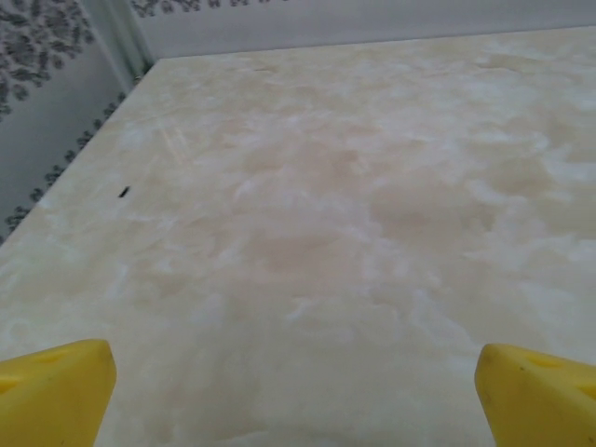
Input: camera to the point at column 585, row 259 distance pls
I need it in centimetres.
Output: About 18.4 centimetres.
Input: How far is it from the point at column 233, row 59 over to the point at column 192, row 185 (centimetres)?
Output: About 20.4 centimetres.
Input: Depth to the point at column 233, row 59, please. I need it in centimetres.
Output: About 40.6 centimetres.
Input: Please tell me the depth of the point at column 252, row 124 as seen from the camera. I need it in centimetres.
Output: About 31.4 centimetres.
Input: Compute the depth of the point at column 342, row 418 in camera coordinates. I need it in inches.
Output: About 6.1 inches.
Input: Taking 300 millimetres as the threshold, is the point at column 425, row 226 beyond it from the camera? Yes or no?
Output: No.
